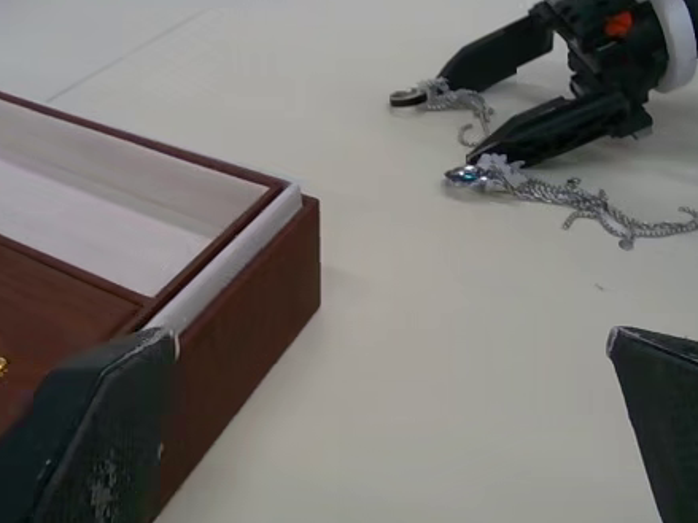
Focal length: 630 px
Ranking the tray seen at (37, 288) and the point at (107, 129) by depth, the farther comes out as the point at (107, 129).
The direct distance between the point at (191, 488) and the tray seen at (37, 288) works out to 7.5 cm.
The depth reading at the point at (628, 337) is 9.7 cm.
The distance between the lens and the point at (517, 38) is 35.1 cm.
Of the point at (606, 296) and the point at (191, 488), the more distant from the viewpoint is the point at (606, 296).
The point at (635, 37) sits 28.9 cm from the camera.
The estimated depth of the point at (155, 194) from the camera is 23.3 cm.
